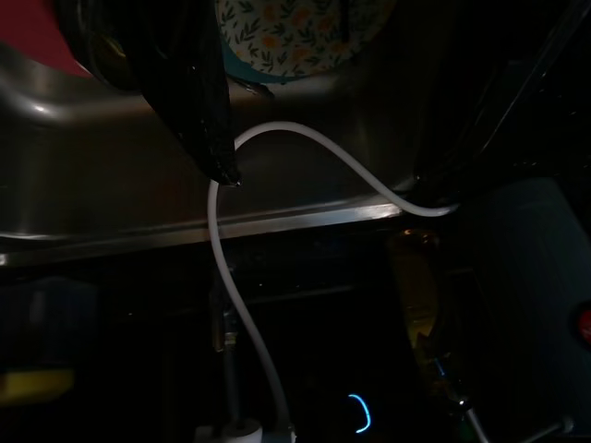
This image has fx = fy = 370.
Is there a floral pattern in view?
Yes, at the top.

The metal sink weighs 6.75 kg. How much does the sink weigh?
6.75 kg

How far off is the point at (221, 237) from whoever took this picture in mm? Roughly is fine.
465

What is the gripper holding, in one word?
Unclear

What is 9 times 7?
It's 63.

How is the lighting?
The scene is very dark, with only dim light on the sink area.

